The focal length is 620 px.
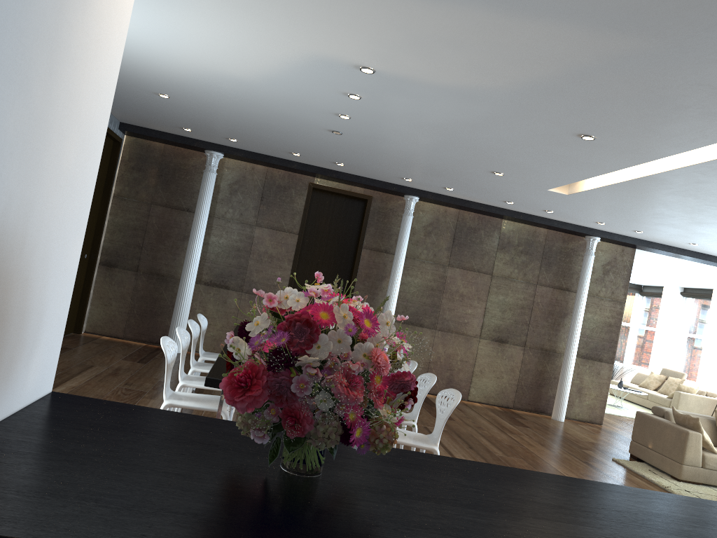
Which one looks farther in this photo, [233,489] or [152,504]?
[233,489]

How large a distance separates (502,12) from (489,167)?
3633mm

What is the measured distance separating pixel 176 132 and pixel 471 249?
15.3 feet

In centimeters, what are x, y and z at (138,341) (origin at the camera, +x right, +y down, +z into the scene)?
(-318, 105, 899)

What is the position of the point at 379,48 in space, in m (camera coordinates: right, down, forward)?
(0.13, -1.44, 4.05)

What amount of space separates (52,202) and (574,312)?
29.7 ft

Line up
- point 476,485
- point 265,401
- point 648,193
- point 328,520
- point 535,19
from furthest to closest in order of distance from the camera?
1. point 648,193
2. point 535,19
3. point 476,485
4. point 265,401
5. point 328,520

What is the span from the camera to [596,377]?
32.7 ft

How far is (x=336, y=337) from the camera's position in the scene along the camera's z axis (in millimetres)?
1551

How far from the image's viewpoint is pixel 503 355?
384 inches

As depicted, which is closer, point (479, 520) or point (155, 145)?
point (479, 520)

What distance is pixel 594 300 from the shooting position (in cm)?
996

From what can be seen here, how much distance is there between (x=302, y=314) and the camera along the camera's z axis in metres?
1.55

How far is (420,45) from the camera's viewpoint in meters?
3.86

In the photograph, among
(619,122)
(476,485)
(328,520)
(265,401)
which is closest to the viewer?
(328,520)

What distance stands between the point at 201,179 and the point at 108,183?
1266mm

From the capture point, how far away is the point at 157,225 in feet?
29.6

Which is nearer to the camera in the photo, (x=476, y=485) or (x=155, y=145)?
(x=476, y=485)

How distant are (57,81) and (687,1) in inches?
104

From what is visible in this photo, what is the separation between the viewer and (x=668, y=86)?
12.2ft

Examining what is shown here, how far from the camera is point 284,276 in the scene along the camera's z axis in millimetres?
9278

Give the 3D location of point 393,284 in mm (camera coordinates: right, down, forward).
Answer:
(524, 223, 9193)

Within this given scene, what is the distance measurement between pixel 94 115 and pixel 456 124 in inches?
157
